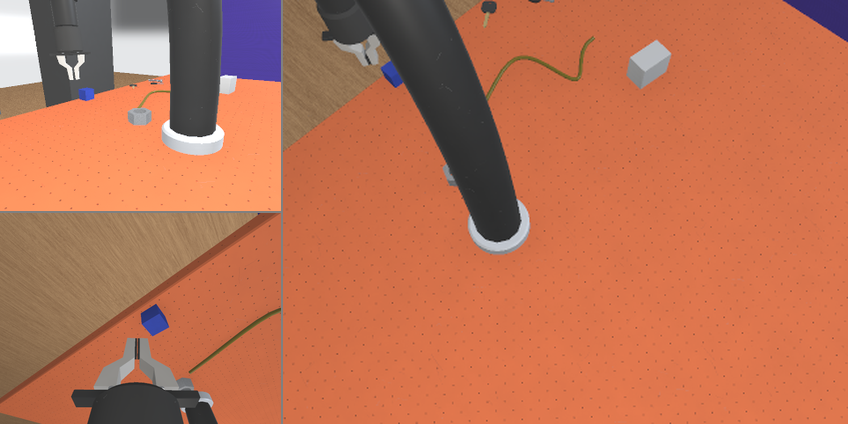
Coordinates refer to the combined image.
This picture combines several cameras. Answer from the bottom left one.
(1) What's the range from the camera to the spot at (268, 357)?
Solution: 27.1 centimetres.
(2) What's the range from the camera to the cube at pixel (154, 320)?
Solution: 16.9 centimetres.
(3) What's the range from the camera to the nut at pixel (185, 384)?
Solution: 28.6 centimetres.
(4) What's the range from the camera to the spot at (19, 315)?
Solution: 98.2 centimetres.
(5) What's the range from the camera to the spot at (82, 214)?
Solution: 66.7 centimetres.
